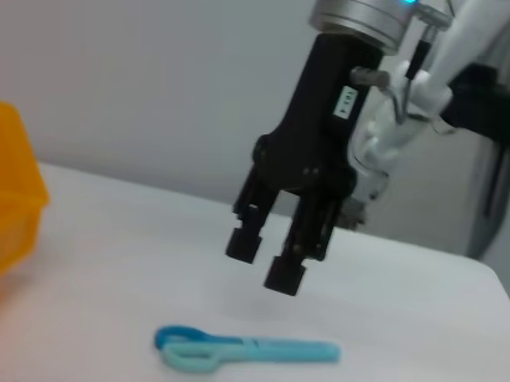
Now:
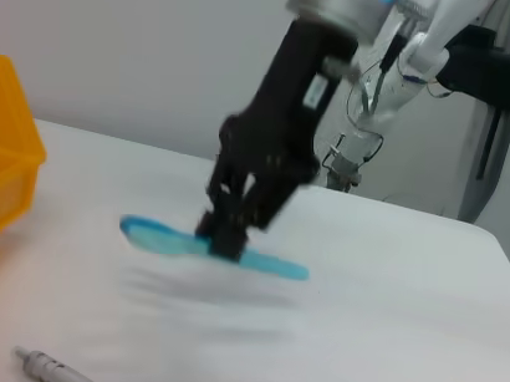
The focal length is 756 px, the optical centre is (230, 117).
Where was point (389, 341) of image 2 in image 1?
[383, 376]
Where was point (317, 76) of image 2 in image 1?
moved
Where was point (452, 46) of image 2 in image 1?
[454, 85]
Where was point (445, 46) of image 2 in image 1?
[448, 85]
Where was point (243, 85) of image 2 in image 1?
[243, 126]
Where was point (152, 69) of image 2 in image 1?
[154, 112]
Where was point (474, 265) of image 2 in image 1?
[470, 301]
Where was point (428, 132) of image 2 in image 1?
[435, 169]
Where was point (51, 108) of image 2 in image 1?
[57, 152]
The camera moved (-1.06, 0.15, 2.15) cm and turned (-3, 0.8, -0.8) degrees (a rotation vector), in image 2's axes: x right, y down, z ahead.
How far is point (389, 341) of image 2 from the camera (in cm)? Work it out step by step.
Same point in image 1: (383, 376)
Lens distortion: small
With the camera's turn undone = (383, 376) rotated by (3, -0.8, 0.8) degrees = (366, 334)
Shift in x = 366 − 389 = -23 px
Pixels from centre = 366 − 230 = 136 px
Depth = (focal length × move right − pixels from centre × move ahead) / shift = (756 × (-1.06) − 136 × 2.15) / (-23) = (-801.36 − 292.4) / (-23) = -1093.76 / (-23) = 47.6 cm
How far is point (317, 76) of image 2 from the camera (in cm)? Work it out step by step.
Same point in image 1: it moved, so can't triangulate
Depth ≈ 45.3 cm
